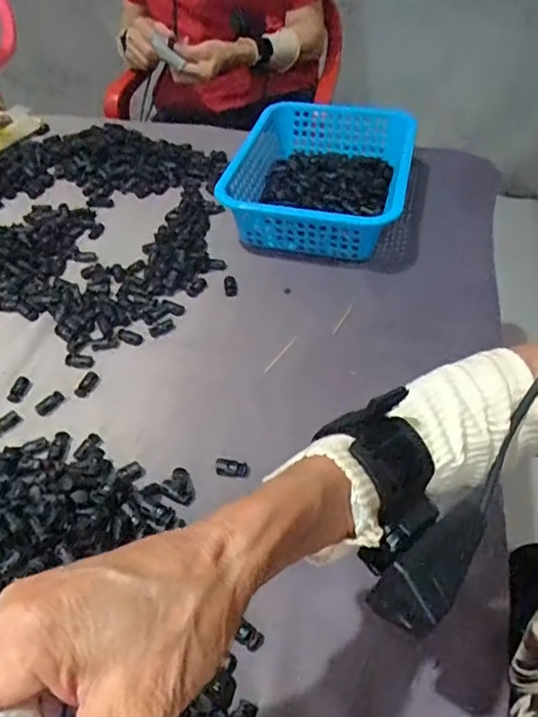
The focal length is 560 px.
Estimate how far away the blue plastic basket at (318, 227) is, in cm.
75.6
